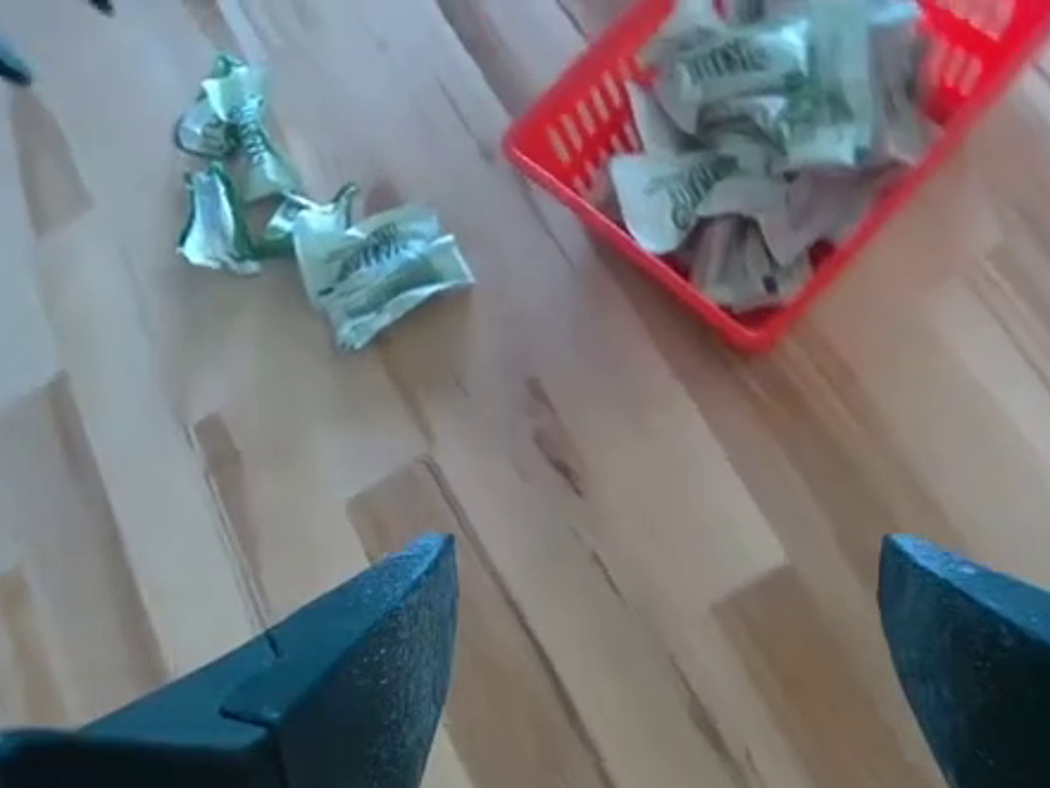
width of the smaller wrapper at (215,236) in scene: 2.7 centimetres
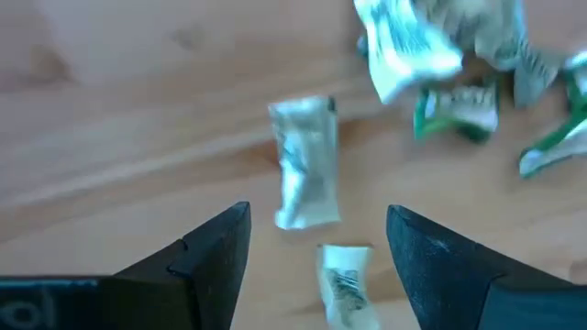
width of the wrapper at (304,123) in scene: 2.7 centimetres
